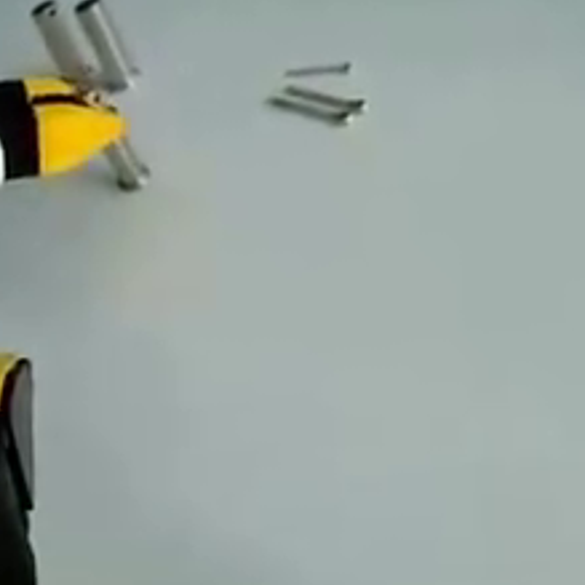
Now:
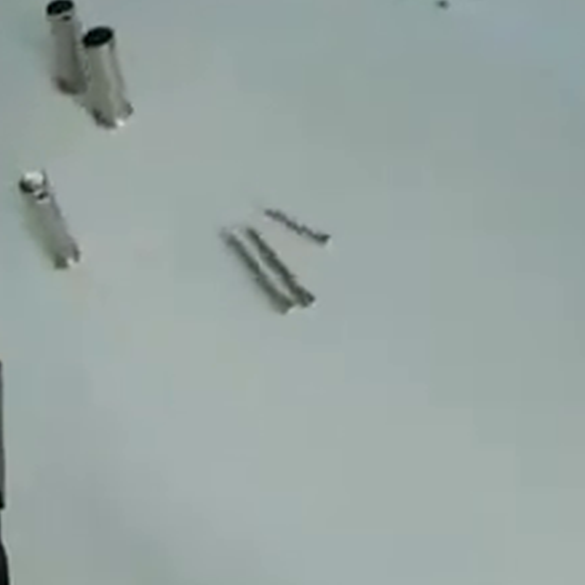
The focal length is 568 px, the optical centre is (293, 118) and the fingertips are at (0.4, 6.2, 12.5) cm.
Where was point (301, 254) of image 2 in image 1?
[336, 83]
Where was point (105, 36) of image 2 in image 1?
[93, 0]
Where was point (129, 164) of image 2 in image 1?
[158, 98]
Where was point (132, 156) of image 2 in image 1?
[157, 93]
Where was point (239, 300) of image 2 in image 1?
[303, 134]
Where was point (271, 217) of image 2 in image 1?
[297, 75]
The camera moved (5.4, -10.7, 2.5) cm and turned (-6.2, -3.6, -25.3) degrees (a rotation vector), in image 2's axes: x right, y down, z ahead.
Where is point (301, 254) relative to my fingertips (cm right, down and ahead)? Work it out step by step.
In image 1: (336, 83)
Lens distortion: small
With the camera's turn undone = (336, 83) rotated by (6.2, 3.6, 25.3) degrees = (396, 52)
Disparity in y = 52 − 254 = -202 px
Pixels from centre = 52 − 118 = -66 px
Depth = (focal length × move down − pixels from centre × move ahead) ÷ disparity = (568 × (-10.7) − (-66) × 2.5) ÷ (-202) = (-6077.6 − (-165)) ÷ (-202) = -5912.6 ÷ (-202) = 29.3 cm
Right of the camera ≈ 0.4 cm
Down from the camera ≈ 7.2 cm
Offset = (right, down, depth) − fingertips = (0.4, 7.2, 29.3) − (0.4, 6.2, 12.5) = (0.0, 1.0, 16.8) cm
Between the fingers? no
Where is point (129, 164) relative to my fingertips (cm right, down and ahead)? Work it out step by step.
In image 1: (158, 98)
Lens distortion: small
With the camera's turn undone = (158, 98) rotated by (6.2, 3.6, 25.3) degrees = (227, -10)
Disparity in y = -10 − 164 = -174 px
Pixels from centre = -10 − 118 = -128 px
Depth = (focal length × move down − pixels from centre × move ahead) ÷ disparity = (568 × (-10.7) − (-128) × 2.5) ÷ (-174) = (-6077.6 − (-320)) ÷ (-174) = -5757.6 ÷ (-174) = 33.1 cm
Right of the camera ≈ -9.9 cm
Down from the camera ≈ 2.8 cm
Offset = (right, down, depth) − fingertips = (-9.9, 2.8, 33.1) − (0.4, 6.2, 12.5) = (-10.3, -3.4, 20.6) cm
Between the fingers? no
